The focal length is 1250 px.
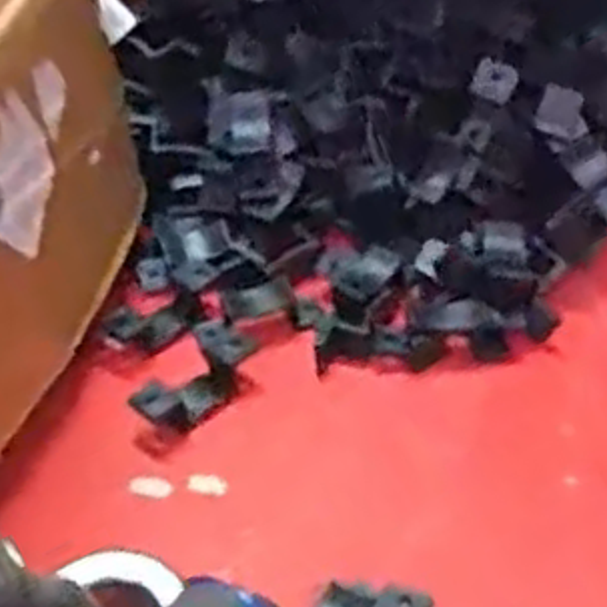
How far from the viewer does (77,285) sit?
1.896 feet

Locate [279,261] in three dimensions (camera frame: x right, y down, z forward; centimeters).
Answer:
(-1.2, -2.1, 63.6)

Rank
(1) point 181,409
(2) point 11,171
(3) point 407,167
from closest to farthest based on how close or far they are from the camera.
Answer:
(2) point 11,171, (1) point 181,409, (3) point 407,167

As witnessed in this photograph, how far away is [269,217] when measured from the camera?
0.646 metres

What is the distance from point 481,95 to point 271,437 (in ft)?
0.670

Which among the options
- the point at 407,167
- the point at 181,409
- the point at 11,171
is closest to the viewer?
the point at 11,171

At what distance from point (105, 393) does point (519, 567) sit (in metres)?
0.214

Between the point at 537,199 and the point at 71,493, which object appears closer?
the point at 71,493

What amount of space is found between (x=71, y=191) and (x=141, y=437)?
0.377 feet

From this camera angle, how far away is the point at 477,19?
0.652 meters

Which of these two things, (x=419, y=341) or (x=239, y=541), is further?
(x=419, y=341)

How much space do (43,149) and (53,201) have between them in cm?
3.0

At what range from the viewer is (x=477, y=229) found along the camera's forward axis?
2.018 ft

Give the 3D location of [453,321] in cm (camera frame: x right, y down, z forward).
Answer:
(7.3, 0.9, 60.3)

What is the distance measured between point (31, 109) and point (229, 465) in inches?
6.81

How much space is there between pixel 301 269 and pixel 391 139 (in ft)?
0.265

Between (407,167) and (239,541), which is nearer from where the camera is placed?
(239,541)

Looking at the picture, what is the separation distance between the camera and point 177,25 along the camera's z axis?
0.694 meters

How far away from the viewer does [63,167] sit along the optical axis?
56.2 centimetres

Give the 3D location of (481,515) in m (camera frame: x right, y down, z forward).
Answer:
(0.078, 0.093, 0.541)

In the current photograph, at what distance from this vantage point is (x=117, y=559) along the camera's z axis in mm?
465

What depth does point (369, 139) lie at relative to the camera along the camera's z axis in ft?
2.120

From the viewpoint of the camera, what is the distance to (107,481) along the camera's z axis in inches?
21.93
